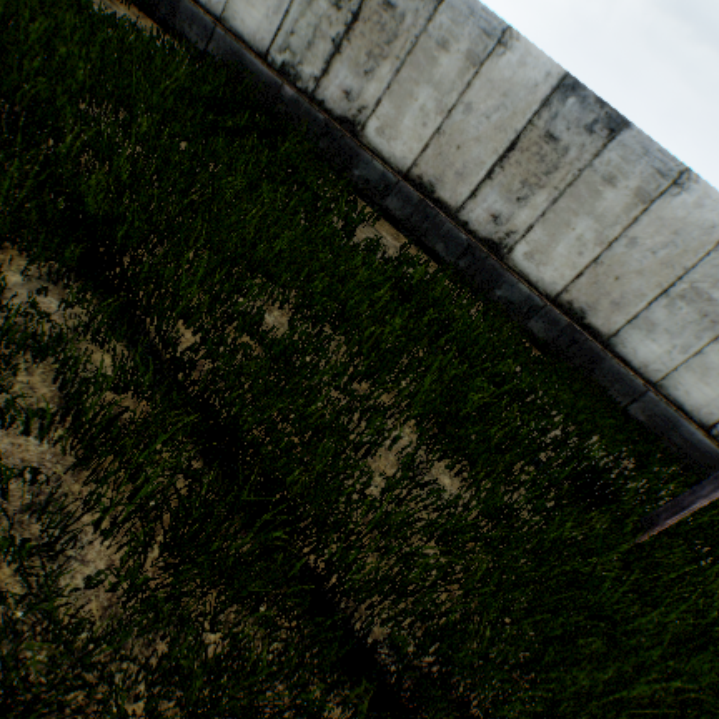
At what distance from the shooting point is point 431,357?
6.76 meters

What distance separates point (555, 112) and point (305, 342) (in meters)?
6.48

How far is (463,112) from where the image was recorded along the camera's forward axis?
9.68 metres

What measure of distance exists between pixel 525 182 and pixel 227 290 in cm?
663

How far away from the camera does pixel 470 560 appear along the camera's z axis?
15.6 ft

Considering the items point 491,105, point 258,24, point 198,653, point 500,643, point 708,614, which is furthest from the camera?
point 258,24

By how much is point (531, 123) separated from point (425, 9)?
2.70 m

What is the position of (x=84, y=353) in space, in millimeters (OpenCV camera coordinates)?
(-2025, -42, 3805)

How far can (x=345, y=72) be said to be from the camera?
10.1 meters

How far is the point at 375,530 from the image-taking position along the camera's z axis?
181 inches

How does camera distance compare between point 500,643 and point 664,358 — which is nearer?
point 500,643

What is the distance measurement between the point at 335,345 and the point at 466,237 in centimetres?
513

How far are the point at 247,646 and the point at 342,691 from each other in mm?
792

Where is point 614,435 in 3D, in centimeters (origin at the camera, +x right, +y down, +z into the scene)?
(427, 128, 918)

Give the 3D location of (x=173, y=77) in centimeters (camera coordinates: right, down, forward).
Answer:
(-300, -453, 847)

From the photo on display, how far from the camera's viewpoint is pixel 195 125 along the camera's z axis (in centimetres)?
811

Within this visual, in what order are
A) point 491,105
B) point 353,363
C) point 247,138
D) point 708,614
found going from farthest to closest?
point 491,105 → point 247,138 → point 708,614 → point 353,363

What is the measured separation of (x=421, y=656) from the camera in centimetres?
394

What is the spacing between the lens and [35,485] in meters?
3.16

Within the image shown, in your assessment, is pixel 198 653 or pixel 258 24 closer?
pixel 198 653

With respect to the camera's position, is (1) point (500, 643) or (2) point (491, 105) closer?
(1) point (500, 643)

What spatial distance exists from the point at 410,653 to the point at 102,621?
7.26ft

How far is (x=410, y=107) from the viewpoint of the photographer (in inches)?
392
